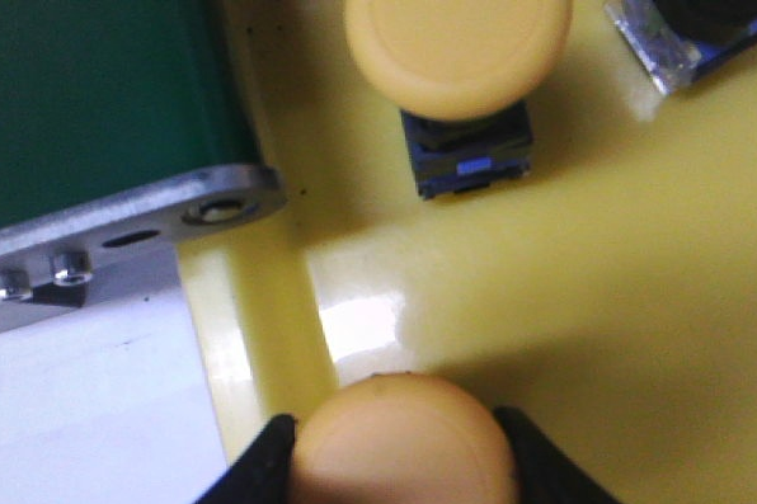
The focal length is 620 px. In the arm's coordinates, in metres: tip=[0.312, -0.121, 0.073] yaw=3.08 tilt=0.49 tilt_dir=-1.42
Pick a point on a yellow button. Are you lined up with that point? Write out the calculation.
Yellow button: at (452, 60)
Where the gripper would land: (406, 461)
Offset right in the picture ~ 0.011 m
Offset up in the picture ~ 0.069 m
Picture right, in the arm's axes = (cos(yaw), sin(yaw)) = (cos(3.08), sin(3.08)) = (-0.998, 0.062)
Picture up, in the arm's axes = (-sin(yaw), cos(yaw)) = (-0.062, -0.998)
Move = offset right * picture right + offset up * picture up = 0.011 * (-0.998, 0.062) + 0.069 * (-0.062, -0.998) = (-0.015, -0.068) m
Target = tip + move = (0.312, -0.121) + (-0.015, -0.068) = (0.297, -0.189) m
Length of the move = sqrt((-0.015)**2 + (-0.068)**2) = 0.070 m
Lined up (within 0.02 m)? 0.070 >= 0.02, so no
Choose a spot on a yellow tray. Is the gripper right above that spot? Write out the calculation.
Yellow tray: at (611, 292)
Where the gripper would land: (406, 461)
Offset right in the picture ~ 0.051 m
Offset up in the picture ~ 0.037 m
Picture right, in the arm's axes = (cos(yaw), sin(yaw)) = (cos(3.08), sin(3.08)) = (-0.998, 0.062)
Picture up, in the arm's axes = (-sin(yaw), cos(yaw)) = (-0.062, -0.998)
Move = offset right * picture right + offset up * picture up = 0.051 * (-0.998, 0.062) + 0.037 * (-0.062, -0.998) = (-0.053, -0.034) m
Target = tip + move = (0.312, -0.121) + (-0.053, -0.034) = (0.259, -0.155) m
Length of the move = sqrt((-0.053)**2 + (-0.034)**2) = 0.063 m
Lined up (within 0.02 m)? 0.063 >= 0.02, so no
